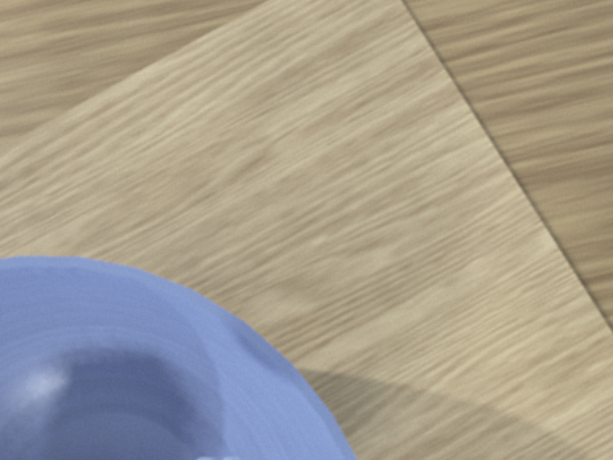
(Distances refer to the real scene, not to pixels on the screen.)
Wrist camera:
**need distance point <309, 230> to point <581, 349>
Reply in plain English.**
Measured in 3D, the distance from point <309, 230> to point <581, 349> is 11.6 centimetres.

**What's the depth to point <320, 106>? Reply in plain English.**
From the viewpoint of this photo, point <320, 106> is 20.7 centimetres away.

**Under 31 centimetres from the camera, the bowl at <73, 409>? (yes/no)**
Yes

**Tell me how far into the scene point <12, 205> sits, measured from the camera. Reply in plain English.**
The z-distance from the camera to point <12, 205> is 19.6 centimetres.

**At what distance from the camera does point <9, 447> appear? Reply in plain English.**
The camera sees point <9, 447> at a depth of 17.6 centimetres.

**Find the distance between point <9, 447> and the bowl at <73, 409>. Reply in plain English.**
Measured point to point, point <9, 447> and the bowl at <73, 409> are 2.8 centimetres apart.

